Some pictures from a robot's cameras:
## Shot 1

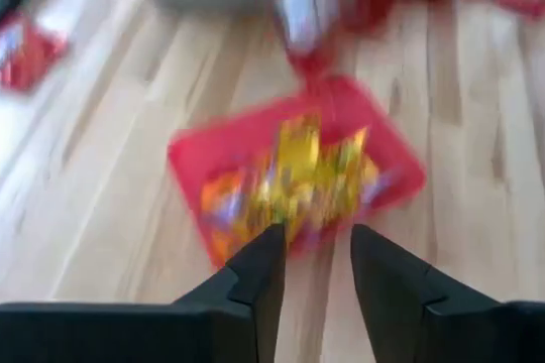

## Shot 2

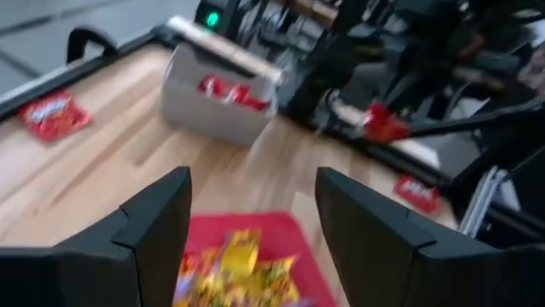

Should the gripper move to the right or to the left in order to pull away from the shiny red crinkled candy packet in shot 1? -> Right
